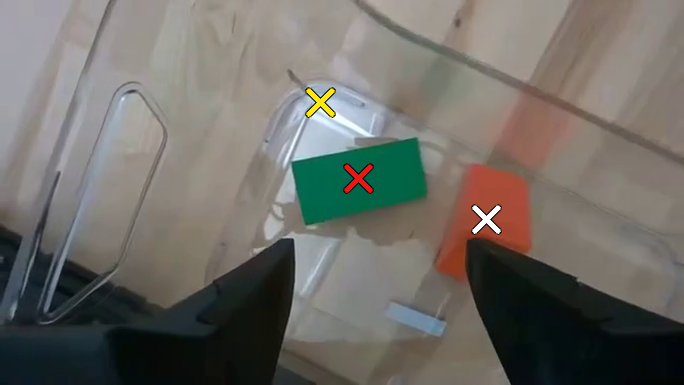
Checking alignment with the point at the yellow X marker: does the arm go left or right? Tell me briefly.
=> My answer: left.
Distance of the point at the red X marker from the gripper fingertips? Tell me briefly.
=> 2.5 in.
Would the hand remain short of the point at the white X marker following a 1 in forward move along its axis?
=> Yes
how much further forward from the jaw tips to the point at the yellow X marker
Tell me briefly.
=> 3.7 in or so.
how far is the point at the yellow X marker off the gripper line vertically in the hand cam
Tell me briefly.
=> 1.5 in up in the wrist view.
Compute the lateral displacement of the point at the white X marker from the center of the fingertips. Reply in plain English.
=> Roughly 2.1 in to the right for the point at the white X marker.
